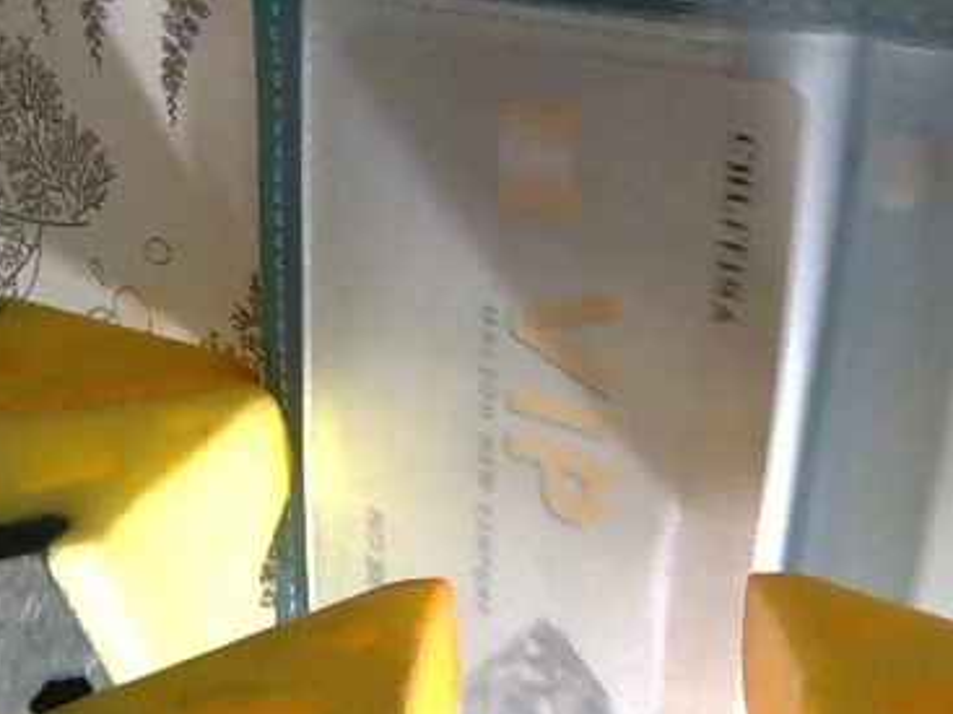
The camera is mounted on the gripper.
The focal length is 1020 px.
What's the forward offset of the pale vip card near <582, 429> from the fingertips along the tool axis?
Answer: 0.02 m
